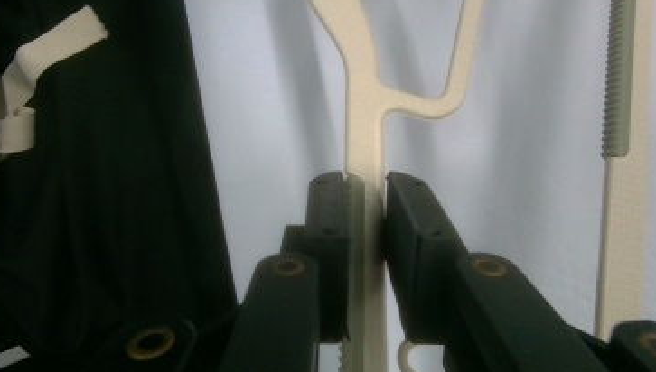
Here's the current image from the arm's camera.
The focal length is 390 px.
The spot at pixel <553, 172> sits 0.16 meters from the camera.
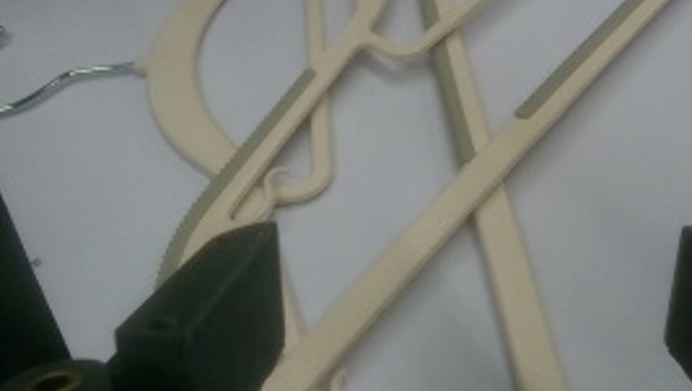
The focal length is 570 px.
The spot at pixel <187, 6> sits 0.26 meters from the camera.
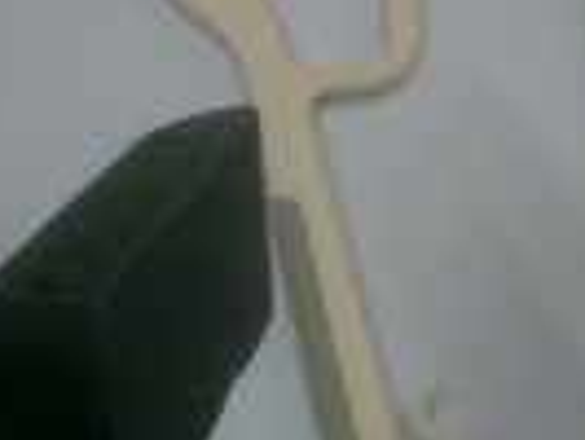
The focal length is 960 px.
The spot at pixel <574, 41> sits 0.19 meters from the camera.
